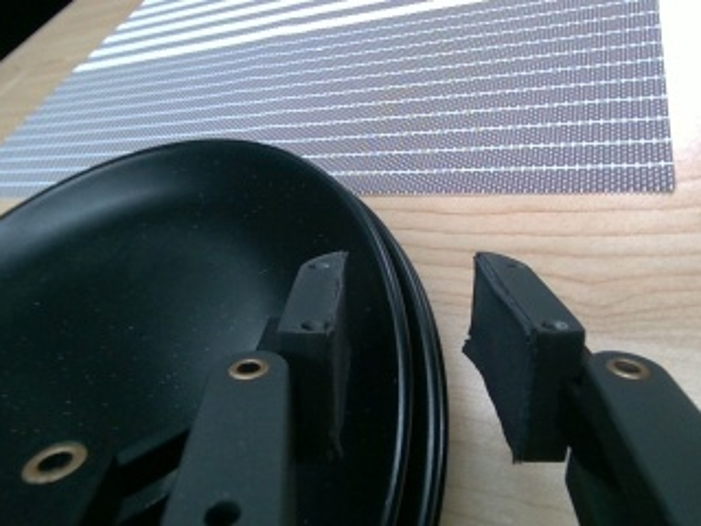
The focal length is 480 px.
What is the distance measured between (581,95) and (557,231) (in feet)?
0.245

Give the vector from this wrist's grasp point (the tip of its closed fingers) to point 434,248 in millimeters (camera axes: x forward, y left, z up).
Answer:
(64, -17, 12)

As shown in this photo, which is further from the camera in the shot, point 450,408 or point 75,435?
point 75,435

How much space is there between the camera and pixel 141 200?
20.1 centimetres

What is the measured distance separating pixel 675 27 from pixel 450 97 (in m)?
0.102

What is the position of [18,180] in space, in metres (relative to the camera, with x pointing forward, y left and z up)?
(0.333, 0.226, 0.056)

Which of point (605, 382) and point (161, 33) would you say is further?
point (161, 33)

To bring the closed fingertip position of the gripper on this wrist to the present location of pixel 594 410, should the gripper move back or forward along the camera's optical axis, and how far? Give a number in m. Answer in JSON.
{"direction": "back", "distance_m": 0.048}

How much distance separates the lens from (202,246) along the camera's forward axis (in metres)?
0.185

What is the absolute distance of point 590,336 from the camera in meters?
0.136

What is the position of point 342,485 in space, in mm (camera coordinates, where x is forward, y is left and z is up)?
(94, 1, -44)

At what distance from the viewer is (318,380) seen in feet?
0.229

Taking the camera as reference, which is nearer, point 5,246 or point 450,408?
point 450,408

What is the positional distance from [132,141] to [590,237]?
0.279m

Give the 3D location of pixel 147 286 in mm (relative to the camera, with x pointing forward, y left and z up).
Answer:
(189, 79, -9)

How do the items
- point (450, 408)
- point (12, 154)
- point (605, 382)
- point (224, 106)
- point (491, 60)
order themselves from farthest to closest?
point (12, 154), point (224, 106), point (491, 60), point (450, 408), point (605, 382)

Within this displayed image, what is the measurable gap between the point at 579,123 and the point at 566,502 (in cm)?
14.2

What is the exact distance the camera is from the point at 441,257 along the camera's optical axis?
0.563 feet

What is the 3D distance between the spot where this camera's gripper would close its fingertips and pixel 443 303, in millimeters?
52

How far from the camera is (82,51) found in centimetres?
46.4

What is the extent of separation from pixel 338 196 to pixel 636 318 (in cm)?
9.5

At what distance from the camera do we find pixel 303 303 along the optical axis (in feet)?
0.254

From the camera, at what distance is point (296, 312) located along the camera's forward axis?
0.075 metres

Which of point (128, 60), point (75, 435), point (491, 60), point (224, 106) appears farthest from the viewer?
point (128, 60)

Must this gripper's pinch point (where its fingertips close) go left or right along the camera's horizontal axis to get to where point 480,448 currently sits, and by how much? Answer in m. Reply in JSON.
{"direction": "right", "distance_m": 0.022}

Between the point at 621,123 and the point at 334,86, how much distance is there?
151mm

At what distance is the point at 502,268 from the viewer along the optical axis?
94 millimetres
